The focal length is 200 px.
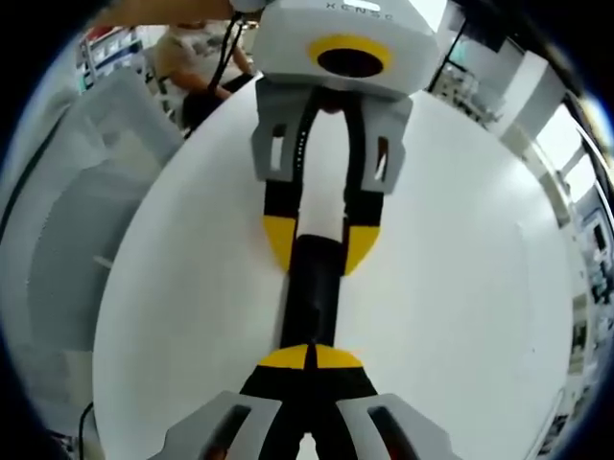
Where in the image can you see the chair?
(67, 240)

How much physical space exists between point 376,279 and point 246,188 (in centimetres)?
15.1

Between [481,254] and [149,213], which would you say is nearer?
[149,213]

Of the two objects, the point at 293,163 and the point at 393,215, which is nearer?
the point at 293,163

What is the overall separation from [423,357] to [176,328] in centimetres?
21.8

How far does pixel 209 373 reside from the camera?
0.123 metres

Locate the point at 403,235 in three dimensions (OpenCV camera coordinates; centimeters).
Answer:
(9.5, -1.1, 18.9)

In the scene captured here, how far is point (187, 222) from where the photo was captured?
0.556 feet

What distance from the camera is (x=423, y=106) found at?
342 millimetres

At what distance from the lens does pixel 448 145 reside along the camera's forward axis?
0.283 meters

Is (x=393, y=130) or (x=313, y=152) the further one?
(x=313, y=152)

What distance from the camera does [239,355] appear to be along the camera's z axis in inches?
5.23

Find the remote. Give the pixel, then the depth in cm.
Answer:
(312, 292), 14.3 cm

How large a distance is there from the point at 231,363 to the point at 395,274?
0.158 meters

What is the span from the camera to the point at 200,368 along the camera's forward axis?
0.123 metres

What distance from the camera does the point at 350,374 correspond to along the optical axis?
0.234ft

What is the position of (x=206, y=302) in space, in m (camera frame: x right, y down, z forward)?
(-0.082, 0.046, 0.145)

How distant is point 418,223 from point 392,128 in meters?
0.129

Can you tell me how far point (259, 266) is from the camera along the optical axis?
162 mm
